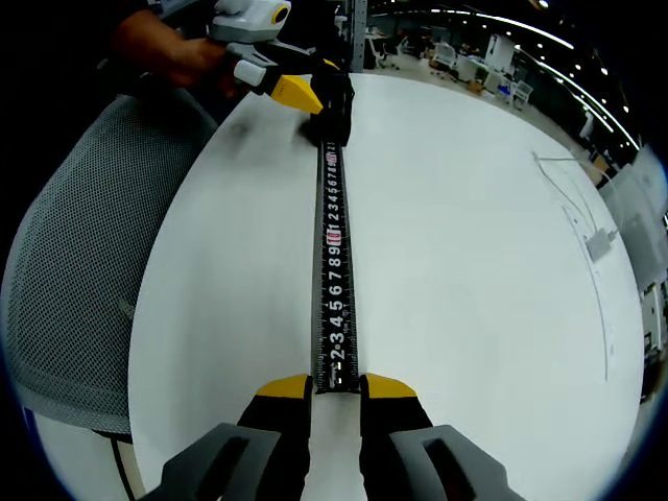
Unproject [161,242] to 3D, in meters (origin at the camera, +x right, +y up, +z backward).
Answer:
(-0.173, 0.023, -0.166)

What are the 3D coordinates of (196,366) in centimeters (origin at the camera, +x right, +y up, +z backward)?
(-9.8, -7.1, -12.0)

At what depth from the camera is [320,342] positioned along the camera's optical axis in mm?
117

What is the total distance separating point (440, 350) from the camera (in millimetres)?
131

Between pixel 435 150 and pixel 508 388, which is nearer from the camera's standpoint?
pixel 508 388

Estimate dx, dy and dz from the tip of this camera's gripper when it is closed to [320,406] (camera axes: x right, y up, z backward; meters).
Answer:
(-0.014, -0.024, 0.011)

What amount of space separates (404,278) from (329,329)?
6.7 centimetres

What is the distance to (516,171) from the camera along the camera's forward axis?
9.25 inches

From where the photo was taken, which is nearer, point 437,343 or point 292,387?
point 292,387

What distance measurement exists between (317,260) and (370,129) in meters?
0.201

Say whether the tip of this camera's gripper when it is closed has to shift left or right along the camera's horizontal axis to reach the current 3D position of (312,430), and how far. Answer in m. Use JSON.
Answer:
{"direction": "left", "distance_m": 0.019}

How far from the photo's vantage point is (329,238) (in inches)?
6.08

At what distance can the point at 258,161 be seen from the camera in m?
0.215

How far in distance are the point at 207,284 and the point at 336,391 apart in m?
0.121

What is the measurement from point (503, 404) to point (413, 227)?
0.167 m

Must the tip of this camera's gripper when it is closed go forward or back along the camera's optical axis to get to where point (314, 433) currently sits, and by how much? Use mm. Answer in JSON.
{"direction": "back", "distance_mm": 19}

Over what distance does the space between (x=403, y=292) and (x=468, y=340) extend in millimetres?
62

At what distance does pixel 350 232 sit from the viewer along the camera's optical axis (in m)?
0.160

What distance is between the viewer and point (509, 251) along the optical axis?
0.169m

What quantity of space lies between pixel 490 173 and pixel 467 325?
212 mm

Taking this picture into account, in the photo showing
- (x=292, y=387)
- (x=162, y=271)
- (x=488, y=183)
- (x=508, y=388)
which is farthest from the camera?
(x=488, y=183)

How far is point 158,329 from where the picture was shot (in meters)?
0.129

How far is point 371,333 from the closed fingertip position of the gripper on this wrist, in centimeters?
2.8

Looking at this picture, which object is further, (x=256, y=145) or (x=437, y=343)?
(x=256, y=145)

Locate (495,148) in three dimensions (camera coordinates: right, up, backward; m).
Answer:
(0.261, 0.194, -0.258)

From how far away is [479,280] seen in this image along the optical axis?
0.154m

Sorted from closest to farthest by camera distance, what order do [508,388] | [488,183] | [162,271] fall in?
1. [508,388]
2. [162,271]
3. [488,183]
